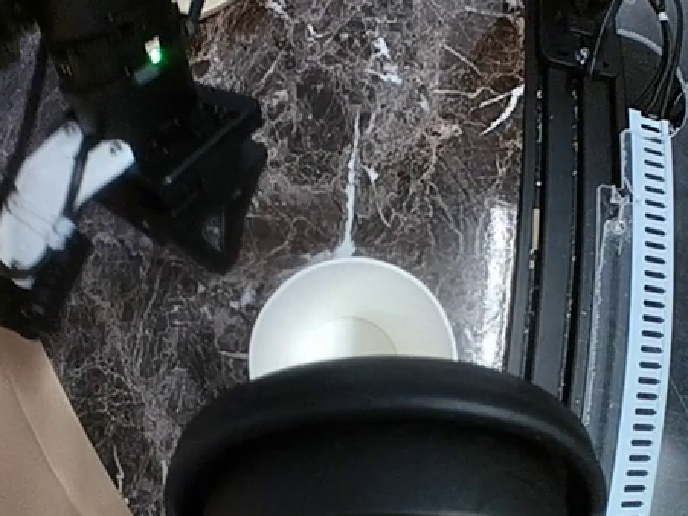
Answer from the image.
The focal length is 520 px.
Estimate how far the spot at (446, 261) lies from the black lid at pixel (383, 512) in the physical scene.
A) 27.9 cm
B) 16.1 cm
A)
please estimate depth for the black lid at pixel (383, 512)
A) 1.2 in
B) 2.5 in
B)
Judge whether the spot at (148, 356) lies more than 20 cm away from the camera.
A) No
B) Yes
B)
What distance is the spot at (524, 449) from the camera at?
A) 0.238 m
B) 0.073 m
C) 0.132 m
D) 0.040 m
B)
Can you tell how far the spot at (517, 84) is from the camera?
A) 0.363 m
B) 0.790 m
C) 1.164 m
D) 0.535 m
A)
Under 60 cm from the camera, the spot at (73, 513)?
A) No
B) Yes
B)
